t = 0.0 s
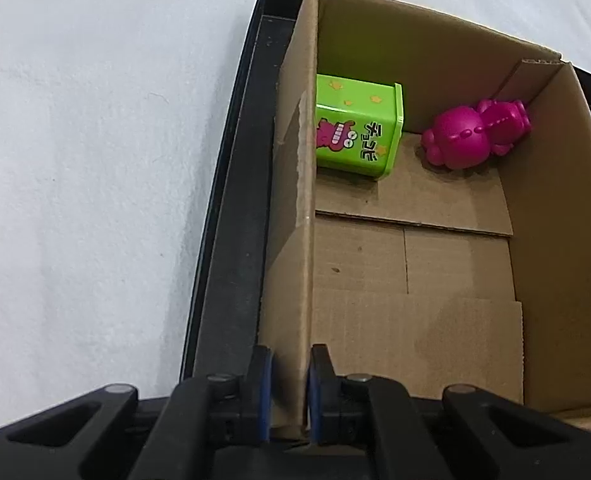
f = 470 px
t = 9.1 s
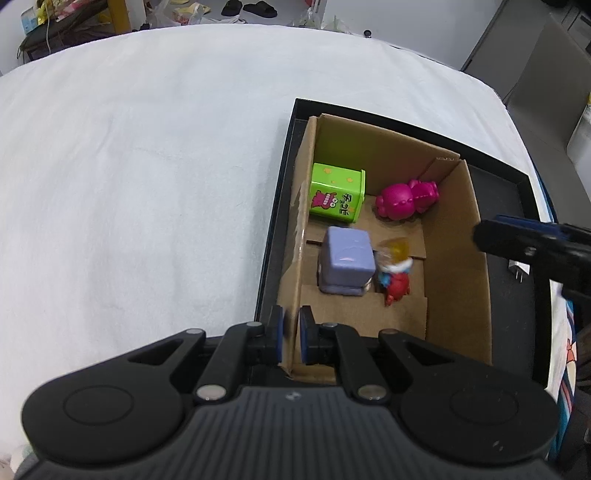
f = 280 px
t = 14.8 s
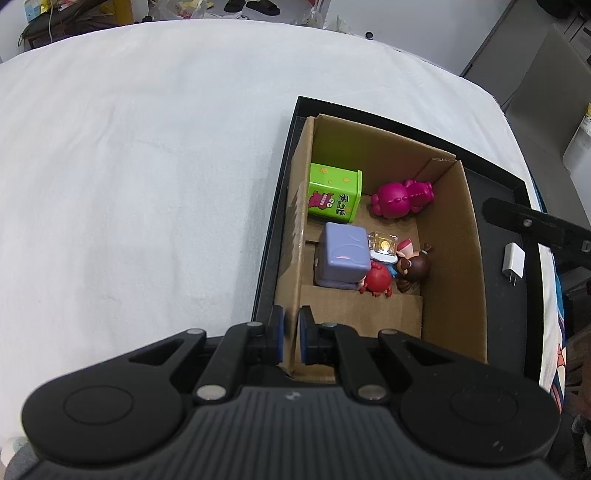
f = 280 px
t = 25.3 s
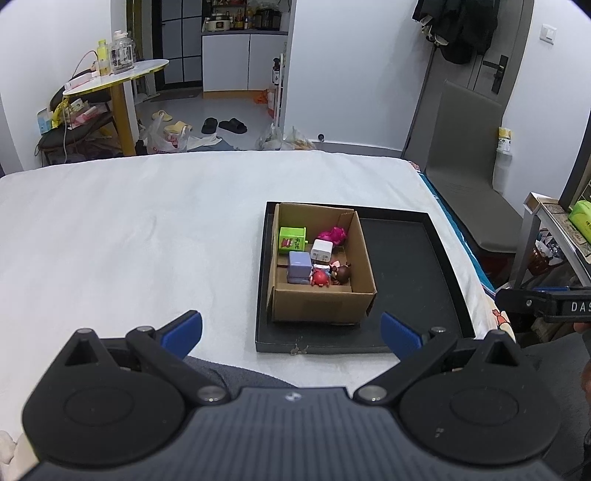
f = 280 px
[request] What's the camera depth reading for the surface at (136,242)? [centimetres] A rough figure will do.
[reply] Roughly 57 centimeters
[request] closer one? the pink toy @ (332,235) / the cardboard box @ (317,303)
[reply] The cardboard box
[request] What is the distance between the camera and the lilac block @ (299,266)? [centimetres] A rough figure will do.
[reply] Roughly 49 centimeters
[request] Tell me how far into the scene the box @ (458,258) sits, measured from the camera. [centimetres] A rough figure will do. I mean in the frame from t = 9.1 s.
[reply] Roughly 22 centimeters
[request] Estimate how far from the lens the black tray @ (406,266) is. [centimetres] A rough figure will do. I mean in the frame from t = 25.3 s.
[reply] Roughly 58 centimeters
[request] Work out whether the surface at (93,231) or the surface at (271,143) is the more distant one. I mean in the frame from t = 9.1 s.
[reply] The surface at (271,143)
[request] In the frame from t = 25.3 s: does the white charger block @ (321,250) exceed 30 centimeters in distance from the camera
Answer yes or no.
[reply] Yes
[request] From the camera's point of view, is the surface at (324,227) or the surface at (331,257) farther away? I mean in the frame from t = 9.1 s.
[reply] The surface at (324,227)
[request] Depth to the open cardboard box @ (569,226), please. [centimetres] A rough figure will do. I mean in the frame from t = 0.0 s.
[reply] Roughly 22 centimeters
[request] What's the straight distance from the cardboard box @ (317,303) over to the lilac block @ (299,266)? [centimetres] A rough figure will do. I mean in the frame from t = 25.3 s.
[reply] Roughly 10 centimeters
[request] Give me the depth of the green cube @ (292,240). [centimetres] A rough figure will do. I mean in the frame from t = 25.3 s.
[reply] Roughly 53 centimeters
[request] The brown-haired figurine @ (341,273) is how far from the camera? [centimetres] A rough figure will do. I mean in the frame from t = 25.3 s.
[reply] Roughly 51 centimeters
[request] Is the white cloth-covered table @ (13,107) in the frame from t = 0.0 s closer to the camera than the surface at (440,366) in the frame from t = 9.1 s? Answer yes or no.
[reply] No
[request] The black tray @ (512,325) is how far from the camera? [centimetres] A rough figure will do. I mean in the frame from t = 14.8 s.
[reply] Roughly 30 centimeters
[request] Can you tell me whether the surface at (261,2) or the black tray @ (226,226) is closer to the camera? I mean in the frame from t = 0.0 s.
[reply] The black tray @ (226,226)
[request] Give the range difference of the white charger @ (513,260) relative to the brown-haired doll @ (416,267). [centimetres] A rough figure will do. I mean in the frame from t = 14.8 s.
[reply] Roughly 6 centimeters
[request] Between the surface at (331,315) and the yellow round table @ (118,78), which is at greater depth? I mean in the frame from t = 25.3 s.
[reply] The yellow round table @ (118,78)
